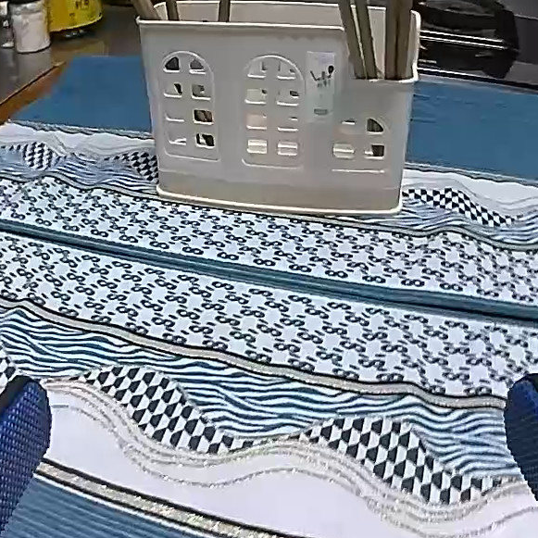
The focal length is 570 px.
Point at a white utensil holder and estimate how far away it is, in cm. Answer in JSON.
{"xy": [262, 116], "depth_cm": 39.5}
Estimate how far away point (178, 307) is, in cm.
35.2
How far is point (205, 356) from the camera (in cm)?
31.7
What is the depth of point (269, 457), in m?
0.26
